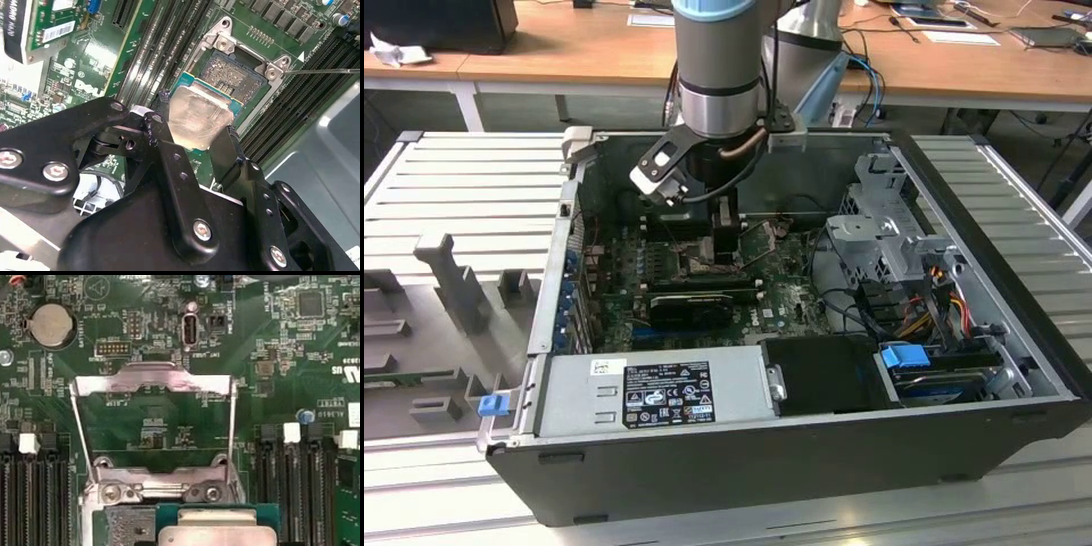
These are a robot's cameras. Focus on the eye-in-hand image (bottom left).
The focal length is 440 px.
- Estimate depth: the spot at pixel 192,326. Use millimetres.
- Somewhere near 194 millimetres.
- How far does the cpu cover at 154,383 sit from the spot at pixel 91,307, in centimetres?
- It's about 5 centimetres.
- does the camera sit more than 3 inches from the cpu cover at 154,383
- yes
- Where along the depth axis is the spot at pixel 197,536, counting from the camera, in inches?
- I'd say 6 inches.
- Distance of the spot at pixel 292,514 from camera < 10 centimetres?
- no
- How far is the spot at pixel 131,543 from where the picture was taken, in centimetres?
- It's about 20 centimetres away.
